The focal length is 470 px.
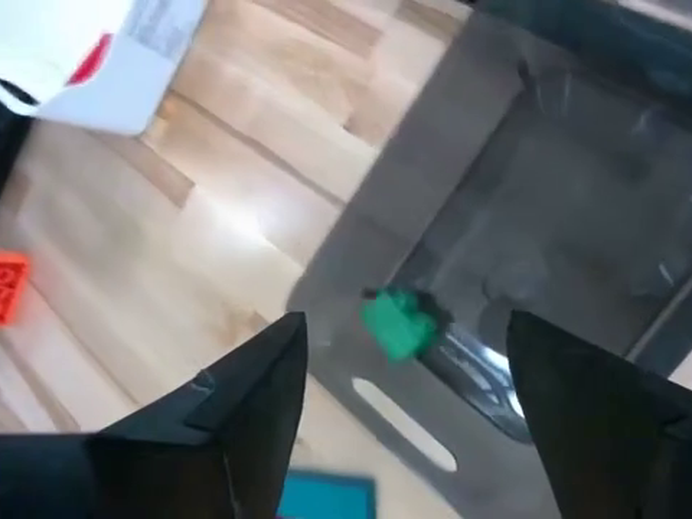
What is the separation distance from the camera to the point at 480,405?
0.248 metres

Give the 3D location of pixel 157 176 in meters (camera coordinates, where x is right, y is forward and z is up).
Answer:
(-0.143, 0.366, 0.063)

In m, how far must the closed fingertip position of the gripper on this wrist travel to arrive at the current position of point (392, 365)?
0.169

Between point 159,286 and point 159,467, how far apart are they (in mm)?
336

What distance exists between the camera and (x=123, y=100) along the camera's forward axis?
0.342m

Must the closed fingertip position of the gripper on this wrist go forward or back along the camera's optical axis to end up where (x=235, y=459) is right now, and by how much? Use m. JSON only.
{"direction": "back", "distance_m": 0.045}

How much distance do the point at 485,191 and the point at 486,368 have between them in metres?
0.096

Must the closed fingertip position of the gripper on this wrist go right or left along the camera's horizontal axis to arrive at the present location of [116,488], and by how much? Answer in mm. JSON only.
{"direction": "left", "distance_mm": 36}

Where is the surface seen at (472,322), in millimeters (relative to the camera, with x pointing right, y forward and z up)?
(69, 252, -34)

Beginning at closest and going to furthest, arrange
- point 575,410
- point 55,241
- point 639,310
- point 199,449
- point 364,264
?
point 199,449 < point 575,410 < point 639,310 < point 364,264 < point 55,241

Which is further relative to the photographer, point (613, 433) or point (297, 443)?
point (297, 443)

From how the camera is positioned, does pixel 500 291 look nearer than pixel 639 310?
No

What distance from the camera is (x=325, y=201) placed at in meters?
0.298

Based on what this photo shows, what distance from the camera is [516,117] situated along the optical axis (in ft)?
0.811

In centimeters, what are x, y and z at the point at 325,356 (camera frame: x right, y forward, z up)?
(-1.3, 29.2, -6.0)

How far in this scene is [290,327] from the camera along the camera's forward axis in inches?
3.77

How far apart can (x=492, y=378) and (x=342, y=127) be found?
17.5cm

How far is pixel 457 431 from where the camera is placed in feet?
0.829

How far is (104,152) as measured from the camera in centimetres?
39.6

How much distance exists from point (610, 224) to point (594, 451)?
18.5cm

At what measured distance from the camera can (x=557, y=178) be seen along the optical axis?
0.236m

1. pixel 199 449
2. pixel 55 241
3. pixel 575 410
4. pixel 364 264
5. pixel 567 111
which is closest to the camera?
pixel 199 449

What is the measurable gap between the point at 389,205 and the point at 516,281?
8.6 centimetres

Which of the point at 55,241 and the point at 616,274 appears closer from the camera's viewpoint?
the point at 616,274

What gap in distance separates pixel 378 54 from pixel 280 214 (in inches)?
4.66

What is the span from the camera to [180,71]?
14.27 inches

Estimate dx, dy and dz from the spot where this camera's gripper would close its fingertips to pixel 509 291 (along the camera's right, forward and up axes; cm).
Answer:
(7.0, 13.6, 0.1)
